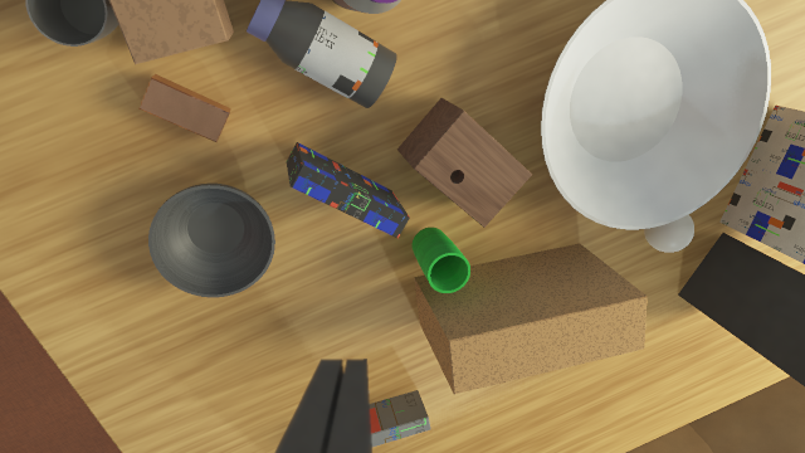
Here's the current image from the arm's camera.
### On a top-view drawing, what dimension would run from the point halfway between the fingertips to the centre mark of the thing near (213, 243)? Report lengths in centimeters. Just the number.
10.7

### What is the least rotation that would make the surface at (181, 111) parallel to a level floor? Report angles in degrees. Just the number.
0

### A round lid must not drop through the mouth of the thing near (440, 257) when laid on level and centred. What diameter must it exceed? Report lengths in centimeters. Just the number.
2.9

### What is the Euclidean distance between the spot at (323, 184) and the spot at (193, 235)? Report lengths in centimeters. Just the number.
12.3

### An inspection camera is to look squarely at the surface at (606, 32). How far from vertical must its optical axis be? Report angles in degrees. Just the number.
45

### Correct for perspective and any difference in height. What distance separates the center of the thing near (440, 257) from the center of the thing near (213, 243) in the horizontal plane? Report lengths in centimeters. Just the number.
16.8

